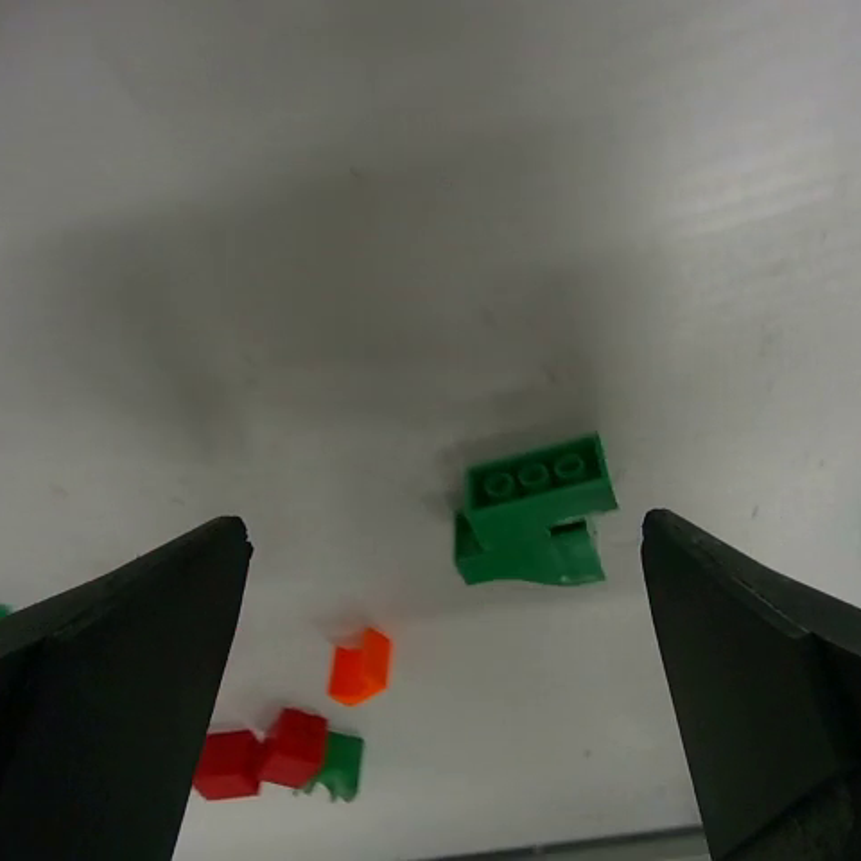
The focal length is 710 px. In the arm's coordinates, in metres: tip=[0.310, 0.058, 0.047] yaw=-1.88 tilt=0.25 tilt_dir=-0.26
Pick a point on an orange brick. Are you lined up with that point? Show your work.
Orange brick: at (357, 664)
Spot straight below the gripper: (446, 468)
Error right in the picture ≈ -0.028 m
Error up in the picture ≈ -0.070 m
Picture right, in the arm's axes = (cos(yaw), sin(yaw)) = (cos(-1.88), sin(-1.88)) = (-0.304, -0.953)
Picture up, in the arm's axes = (-sin(yaw), cos(yaw)) = (0.953, -0.304)
Move = error right · picture right + error up · picture up = -0.028 · (-0.304, -0.953) + (-0.070) · (0.953, -0.304) = (-0.058, 0.048) m
Goal = tip + move = (0.310, 0.058) + (-0.058, 0.048) = (0.252, 0.106) m
Length of the move = √((-0.058)² + 0.048²) = 0.075 m
Lined up (within 0.02 m)? 0.075 ≥ 0.02, so no
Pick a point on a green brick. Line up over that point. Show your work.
Green brick: at (539, 512)
Spot straight below the gripper: (446, 468)
Error right in the picture ≈ 0.020 m
Error up in the picture ≈ -0.001 m
Picture right, in the arm's axes = (cos(yaw), sin(yaw)) = (cos(-1.88), sin(-1.88)) = (-0.304, -0.953)
Picture up, in the arm's axes = (-sin(yaw), cos(yaw)) = (0.953, -0.304)
Move = error right · picture right + error up · picture up = 0.020 · (-0.304, -0.953) + (-0.001) · (0.953, -0.304) = (-0.007, -0.019) m
Goal = tip + move = (0.310, 0.058) + (-0.007, -0.019) = (0.303, 0.039) m
Length of the move = √((-0.007)² + (-0.019)²) = 0.02025 m
Lined up before the move (within 0.02 m)? 0.02025 ≥ 0.02, so no
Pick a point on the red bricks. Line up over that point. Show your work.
Red bricks: at (268, 748)
Spot straight below the gripper: (446, 468)
Error right in the picture ≈ -0.062 m
Error up in the picture ≈ -0.115 m
Picture right, in the arm's axes = (cos(yaw), sin(yaw)) = (cos(-1.88), sin(-1.88)) = (-0.304, -0.953)
Picture up, in the arm's axes = (-sin(yaw), cos(yaw)) = (0.953, -0.304)
Move = error right · picture right + error up · picture up = -0.062 · (-0.304, -0.953) + (-0.115) · (0.953, -0.304) = (-0.091, 0.094) m
Goal = tip + move = (0.310, 0.058) + (-0.091, 0.094) = (0.219, 0.152) m
Length of the move = √((-0.091)² + 0.094²) = 0.131 m
Lined up before the move (within 0.02 m)? 0.131 ≥ 0.02, so no
